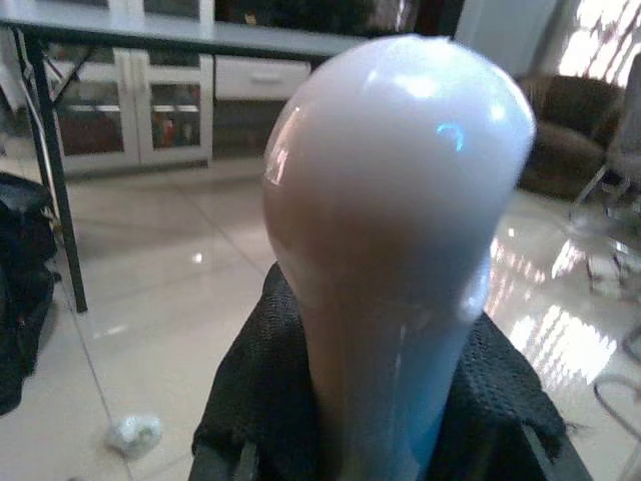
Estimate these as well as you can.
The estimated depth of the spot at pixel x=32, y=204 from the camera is 42.0 in.
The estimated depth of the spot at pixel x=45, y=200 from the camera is 44.0 in.
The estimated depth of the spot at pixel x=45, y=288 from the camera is 35.6 in.
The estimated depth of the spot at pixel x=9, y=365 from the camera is 29.8 in.
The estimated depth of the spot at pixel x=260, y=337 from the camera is 2.5 in.
